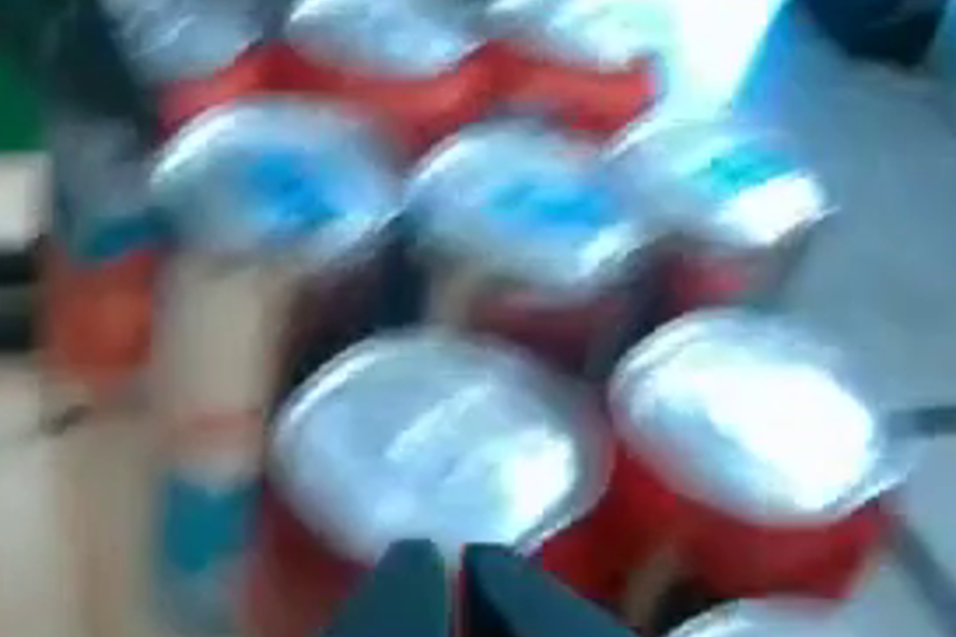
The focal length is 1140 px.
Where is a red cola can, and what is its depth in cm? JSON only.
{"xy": [761, 456], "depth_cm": 21.3}
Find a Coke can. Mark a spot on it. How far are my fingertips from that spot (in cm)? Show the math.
Where the fingertips would meet: at (479, 597), depth ≈ 10.9 cm
Coke can: at (379, 33), depth ≈ 32.7 cm
Ahead = object depth - fingertip depth = 32.7 - 10.9 = 21.8 cm
Right of the fingertips ≈ -0.7 cm
Down from the fingertips ≈ -12.5 cm
Distance = √(ahead² + right² + down²) = √(21.8² + (-0.7)² + (-12.5)²) = 25.1 cm
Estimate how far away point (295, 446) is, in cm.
19.6
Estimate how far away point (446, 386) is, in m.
0.21
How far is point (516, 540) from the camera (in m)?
0.19
